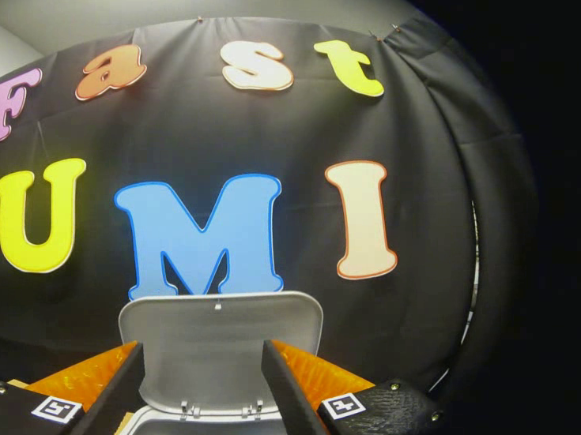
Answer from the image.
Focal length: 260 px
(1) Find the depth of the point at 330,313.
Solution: Looks like 52.9 centimetres.
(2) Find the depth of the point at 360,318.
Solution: Looks like 55.1 centimetres.
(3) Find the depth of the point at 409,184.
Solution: Looks like 63.0 centimetres.
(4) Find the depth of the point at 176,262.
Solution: Looks like 43.6 centimetres.
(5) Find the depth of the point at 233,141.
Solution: Looks like 50.8 centimetres.
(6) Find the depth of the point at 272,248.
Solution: Looks like 50.1 centimetres.
